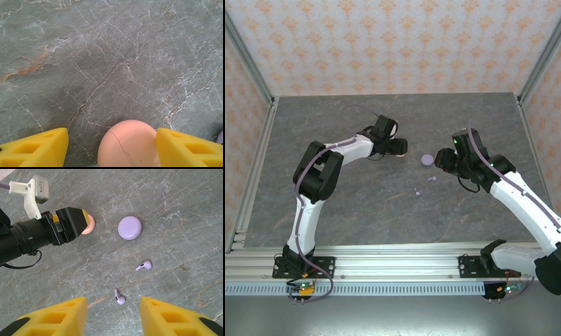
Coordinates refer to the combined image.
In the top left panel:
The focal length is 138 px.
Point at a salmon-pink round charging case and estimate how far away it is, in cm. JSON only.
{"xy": [127, 144], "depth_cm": 8.8}
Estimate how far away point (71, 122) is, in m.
0.098
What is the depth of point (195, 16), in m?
0.149
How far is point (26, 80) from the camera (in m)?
0.093
